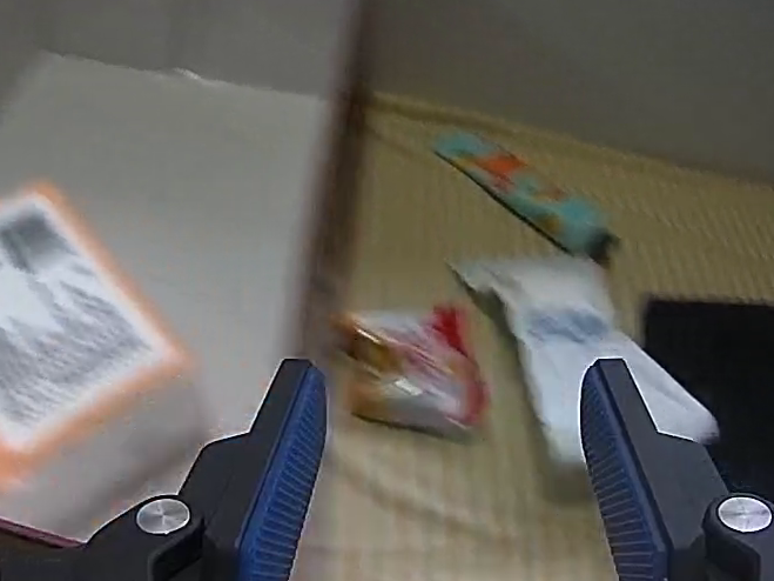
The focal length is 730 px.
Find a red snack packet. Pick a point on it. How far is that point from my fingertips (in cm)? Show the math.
Where the fingertips would meet: pixel (452, 379), depth ~ 13.1 cm
Red snack packet: pixel (410, 368), depth ~ 27.5 cm
Ahead = object depth - fingertip depth = 27.5 - 13.1 = 14.4 cm
Right of the fingertips ~ -1.7 cm
Down from the fingertips ~ 3.4 cm
Straight-line distance = sqrt(ahead**2 + right**2 + down**2) = sqrt(14.4**2 + (-1.7)**2 + 3.4**2) = 14.9 cm
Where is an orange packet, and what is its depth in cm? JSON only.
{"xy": [28, 339], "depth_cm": 19.6}
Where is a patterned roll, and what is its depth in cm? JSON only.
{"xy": [527, 192], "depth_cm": 37.7}
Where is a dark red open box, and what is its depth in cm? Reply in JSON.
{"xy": [165, 164], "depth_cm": 34.0}
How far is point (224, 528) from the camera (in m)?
0.08
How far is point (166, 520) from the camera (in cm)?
7.6
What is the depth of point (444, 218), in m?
0.36
